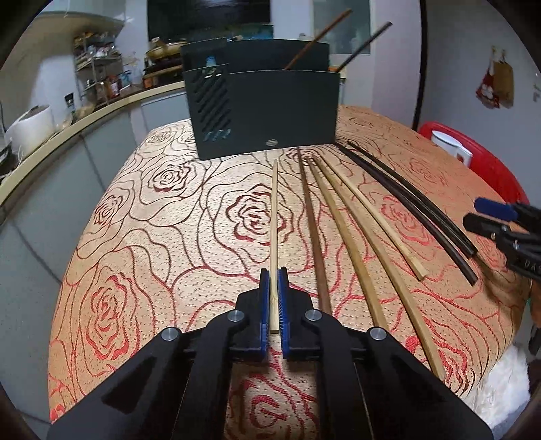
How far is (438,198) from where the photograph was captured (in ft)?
0.636

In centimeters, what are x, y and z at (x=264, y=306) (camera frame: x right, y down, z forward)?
(-0.3, 3.7, 9.0)

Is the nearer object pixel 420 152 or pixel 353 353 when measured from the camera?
pixel 353 353

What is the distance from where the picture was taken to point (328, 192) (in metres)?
0.197

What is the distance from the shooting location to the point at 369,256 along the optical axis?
0.141 m

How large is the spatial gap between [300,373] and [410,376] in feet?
0.197

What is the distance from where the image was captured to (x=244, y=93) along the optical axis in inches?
8.64

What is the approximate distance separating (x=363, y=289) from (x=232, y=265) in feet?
0.294

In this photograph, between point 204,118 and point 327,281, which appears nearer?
point 327,281

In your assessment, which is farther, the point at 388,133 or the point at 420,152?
the point at 388,133

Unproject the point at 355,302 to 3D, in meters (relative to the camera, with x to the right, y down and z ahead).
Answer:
(0.053, 0.048, 0.116)

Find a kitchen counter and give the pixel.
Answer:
(72, 131)

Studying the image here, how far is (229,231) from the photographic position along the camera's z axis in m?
0.165

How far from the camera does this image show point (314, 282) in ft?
0.423

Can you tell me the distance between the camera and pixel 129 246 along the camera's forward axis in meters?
0.154

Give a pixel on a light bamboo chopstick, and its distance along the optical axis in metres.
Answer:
[274, 216], 0.177 metres

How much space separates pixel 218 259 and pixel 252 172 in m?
0.125

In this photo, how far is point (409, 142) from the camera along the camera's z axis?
1.089 feet

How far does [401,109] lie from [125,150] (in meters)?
1.412

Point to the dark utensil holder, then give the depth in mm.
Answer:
(267, 111), 243 mm
